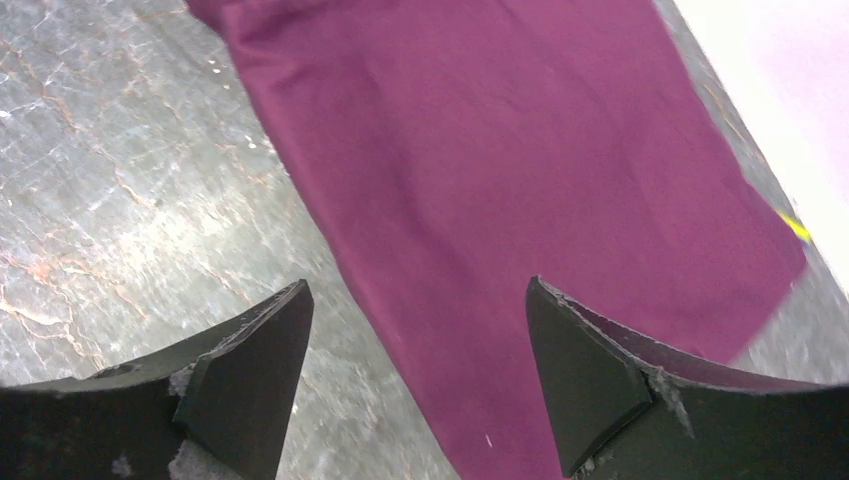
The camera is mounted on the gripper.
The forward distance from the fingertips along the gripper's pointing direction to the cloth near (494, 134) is 15.8 cm.
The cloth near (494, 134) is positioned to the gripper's right.
